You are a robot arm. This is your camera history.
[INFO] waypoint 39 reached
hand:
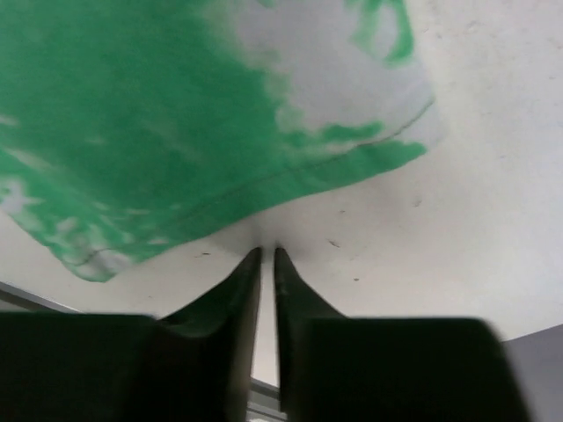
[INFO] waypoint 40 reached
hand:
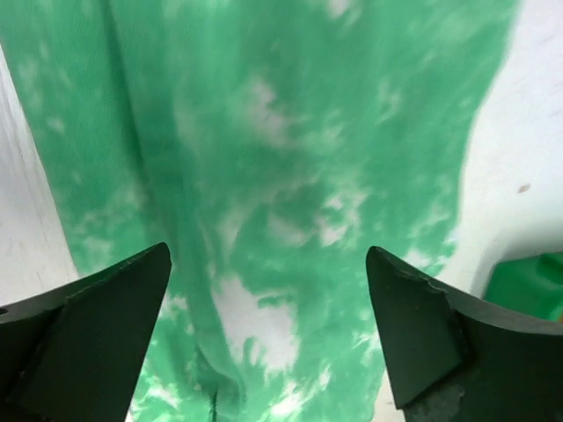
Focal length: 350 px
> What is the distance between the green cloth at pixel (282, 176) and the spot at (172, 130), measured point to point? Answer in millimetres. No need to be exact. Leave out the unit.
64
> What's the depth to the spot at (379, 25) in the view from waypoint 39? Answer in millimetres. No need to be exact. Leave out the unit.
83
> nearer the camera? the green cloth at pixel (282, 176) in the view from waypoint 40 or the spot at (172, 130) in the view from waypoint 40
spot at (172, 130) in the view from waypoint 40
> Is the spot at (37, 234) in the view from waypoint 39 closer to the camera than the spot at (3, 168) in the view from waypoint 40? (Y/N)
Y
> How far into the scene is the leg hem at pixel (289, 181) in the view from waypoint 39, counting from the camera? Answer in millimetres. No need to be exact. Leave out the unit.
117
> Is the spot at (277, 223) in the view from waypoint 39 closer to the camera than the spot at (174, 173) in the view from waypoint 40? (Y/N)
Y
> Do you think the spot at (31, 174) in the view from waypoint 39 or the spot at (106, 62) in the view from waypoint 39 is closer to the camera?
spot at (106, 62) in the view from waypoint 39
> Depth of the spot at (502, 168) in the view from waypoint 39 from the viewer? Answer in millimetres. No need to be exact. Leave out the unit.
115
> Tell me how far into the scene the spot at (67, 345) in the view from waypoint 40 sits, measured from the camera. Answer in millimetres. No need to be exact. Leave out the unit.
81
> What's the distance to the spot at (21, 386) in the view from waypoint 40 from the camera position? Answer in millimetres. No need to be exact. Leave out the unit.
67
